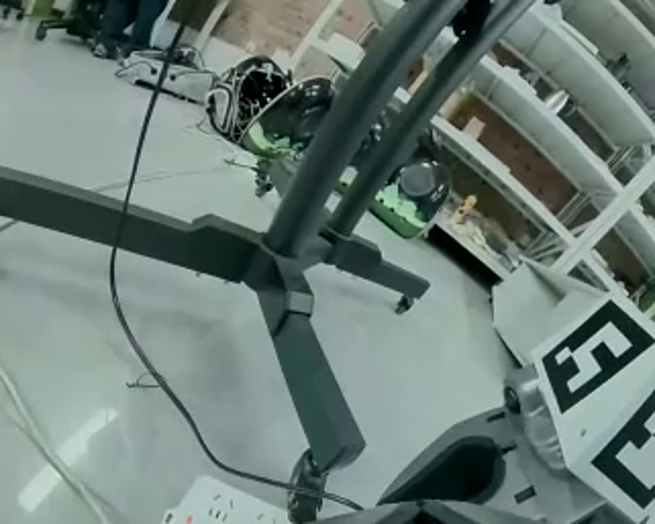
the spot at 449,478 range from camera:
0.5 ft.
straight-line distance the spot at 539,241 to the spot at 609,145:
3.1 ft.
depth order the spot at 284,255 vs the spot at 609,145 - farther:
The spot at 609,145.
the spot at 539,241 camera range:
6.8 ft.
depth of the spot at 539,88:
6.2 ft.
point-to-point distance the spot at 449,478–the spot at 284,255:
1.1 ft.
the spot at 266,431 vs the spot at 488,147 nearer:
The spot at 266,431.
